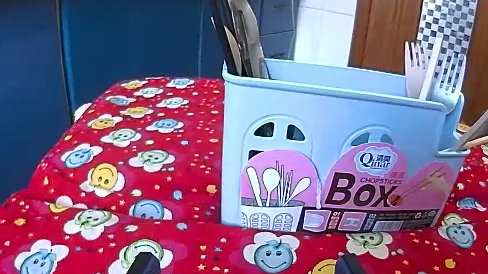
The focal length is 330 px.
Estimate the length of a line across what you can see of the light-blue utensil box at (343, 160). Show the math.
Actual span ≈ 12.5 cm
Opposite edges: (342, 231), (345, 67)
Span in pixels = √((345 − 342)² + (231 − 67)²) = 164 px
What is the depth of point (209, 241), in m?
0.220
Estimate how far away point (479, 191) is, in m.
0.302
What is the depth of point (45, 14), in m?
0.499
